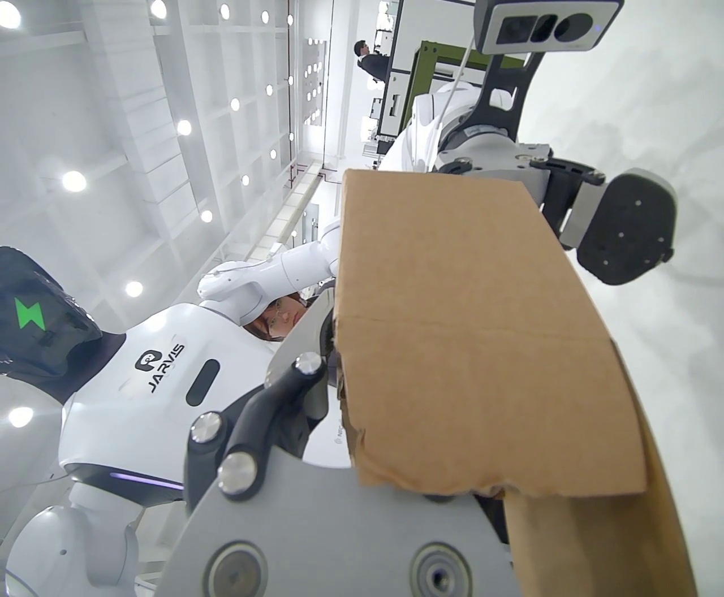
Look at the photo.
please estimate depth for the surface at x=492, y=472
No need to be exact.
Roughly 55 millimeters from the viewpoint.
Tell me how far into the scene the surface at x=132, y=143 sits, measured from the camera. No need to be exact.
That's 3533 millimeters.
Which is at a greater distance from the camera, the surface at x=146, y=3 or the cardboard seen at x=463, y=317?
The surface at x=146, y=3.
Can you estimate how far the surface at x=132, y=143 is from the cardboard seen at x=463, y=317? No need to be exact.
Roughly 5070 millimeters in a straight line.
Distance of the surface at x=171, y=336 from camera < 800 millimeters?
yes
